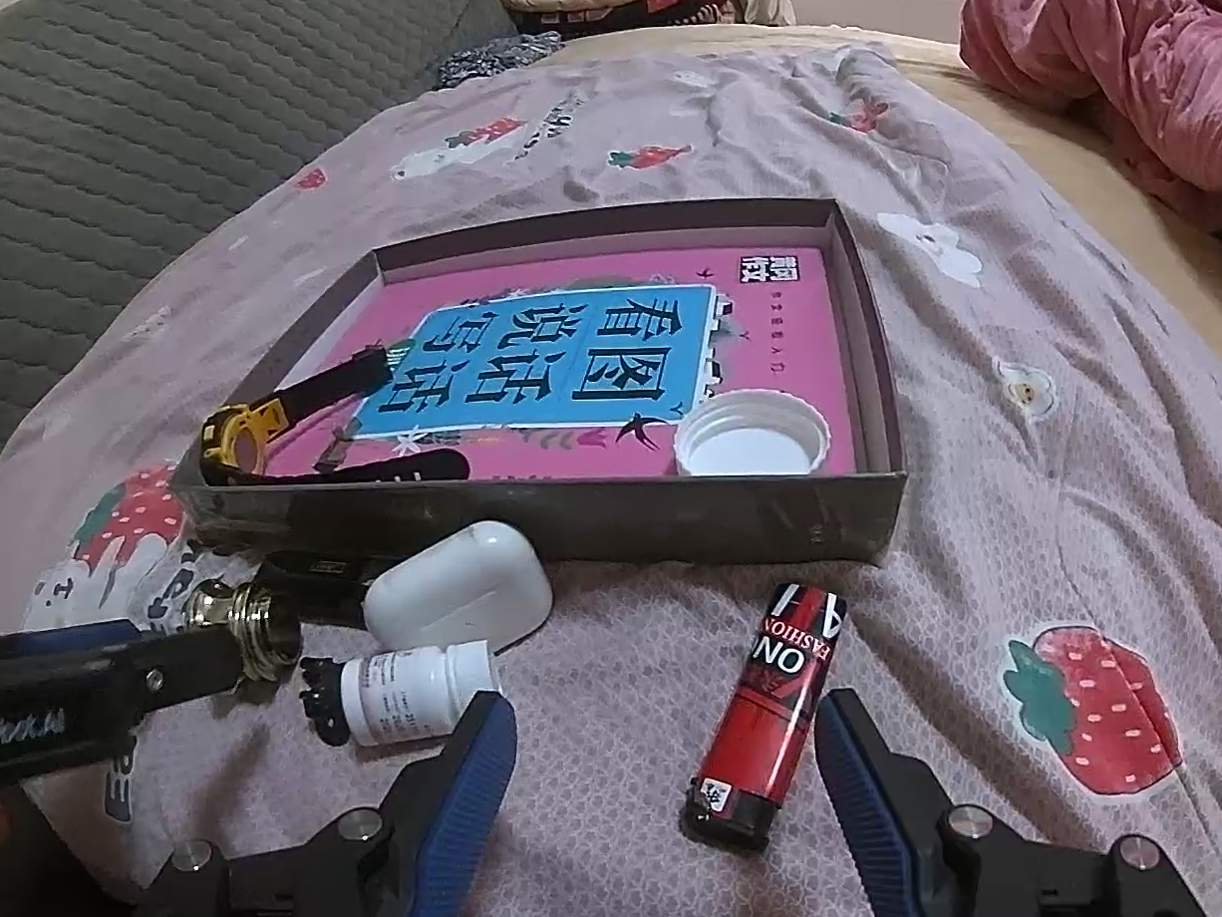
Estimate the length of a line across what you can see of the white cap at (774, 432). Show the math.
True size: about 5.0 cm
Edge pixels: (676, 432), (829, 432)
Apparent size = 829 - 676 = 153 px
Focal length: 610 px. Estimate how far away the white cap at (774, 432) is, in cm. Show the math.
Depth = focal length * true size / apparent size = 610 * 5.0 / 153 = 19.9 cm
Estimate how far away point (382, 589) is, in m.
0.171
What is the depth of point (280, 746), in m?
0.172
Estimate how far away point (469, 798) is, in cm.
9.0
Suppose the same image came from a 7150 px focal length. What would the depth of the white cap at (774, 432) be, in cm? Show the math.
Depth = focal length * true size / apparent size = 7150 * 5.0 / 153 = 233.7 cm
